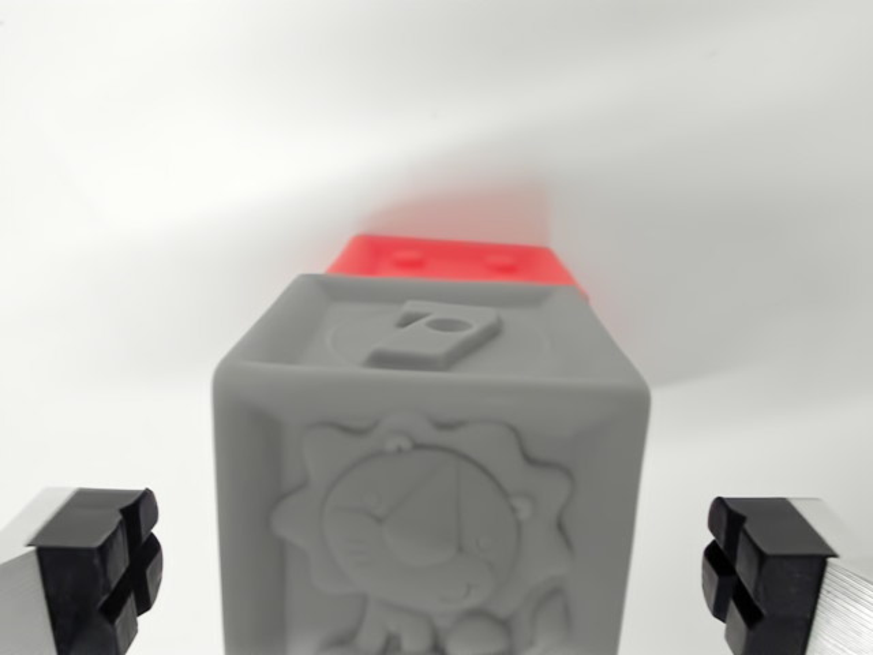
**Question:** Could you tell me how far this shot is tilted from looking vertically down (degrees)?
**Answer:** 17 degrees

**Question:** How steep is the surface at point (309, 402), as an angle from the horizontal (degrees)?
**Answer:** 6 degrees

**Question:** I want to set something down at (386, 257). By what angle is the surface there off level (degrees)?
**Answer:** 84 degrees

